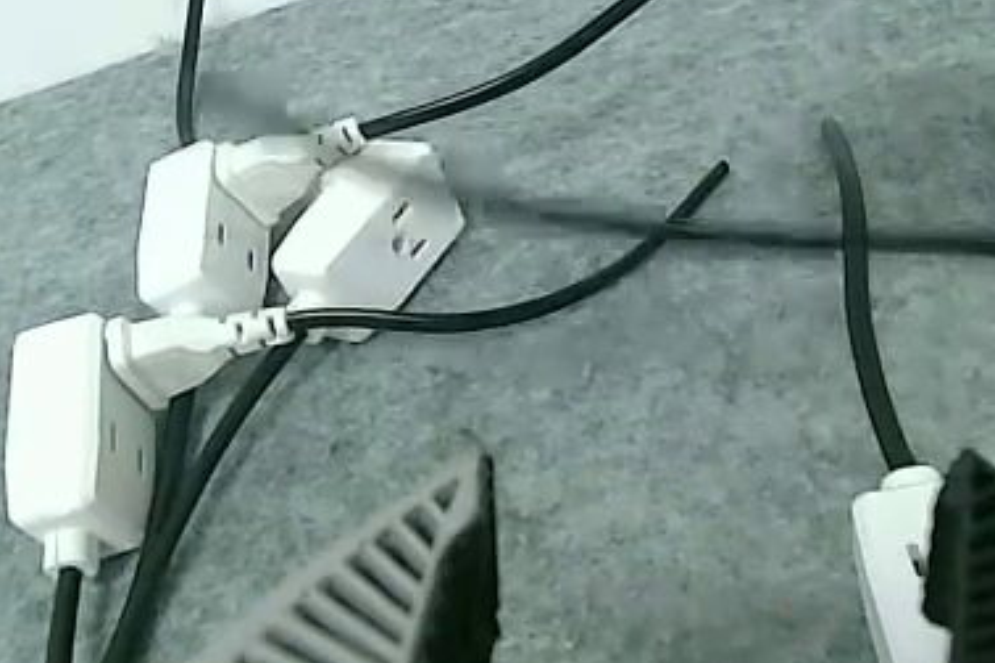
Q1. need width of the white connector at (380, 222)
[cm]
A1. Approximately 3.4 cm

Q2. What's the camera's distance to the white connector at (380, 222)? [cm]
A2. Approximately 29.3 cm

